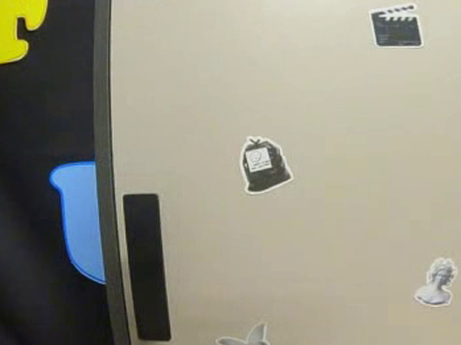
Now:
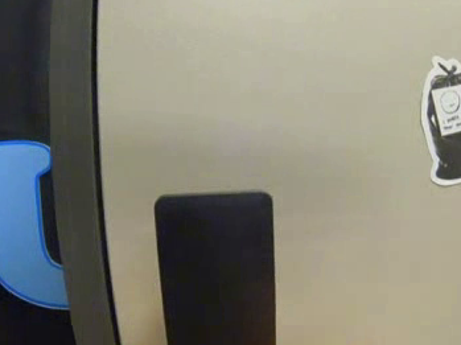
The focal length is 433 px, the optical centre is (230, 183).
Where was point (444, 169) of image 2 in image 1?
[251, 190]
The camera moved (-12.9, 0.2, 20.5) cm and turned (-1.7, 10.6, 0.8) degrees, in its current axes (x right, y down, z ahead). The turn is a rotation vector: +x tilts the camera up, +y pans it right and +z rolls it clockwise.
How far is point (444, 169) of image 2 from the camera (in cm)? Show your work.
Match in image 1: (251, 190)
Lens distortion: too large to triangulate
Estimated depth ≈ 14.9 cm
